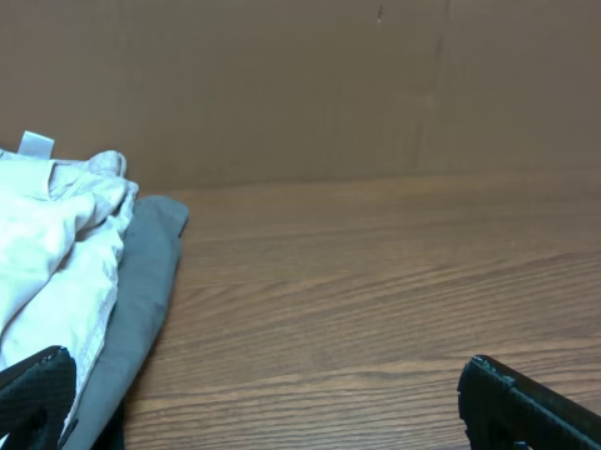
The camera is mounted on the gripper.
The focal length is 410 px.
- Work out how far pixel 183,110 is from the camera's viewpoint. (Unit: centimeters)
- From the lens, pixel 183,110 is about 54.8 centimeters away.
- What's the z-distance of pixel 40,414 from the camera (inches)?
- From where the picture was taken, pixel 40,414 is about 3.1 inches away.
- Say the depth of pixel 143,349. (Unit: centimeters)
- Relative to the camera, pixel 143,349 sits at a depth of 26.7 centimeters.
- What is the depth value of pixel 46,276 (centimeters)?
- Seen from the camera, pixel 46,276 lies at a depth of 26.7 centimeters.
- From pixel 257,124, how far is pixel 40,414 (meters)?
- Going straight from pixel 257,124 to pixel 40,414 covers 0.538 meters.
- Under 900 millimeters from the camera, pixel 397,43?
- Yes
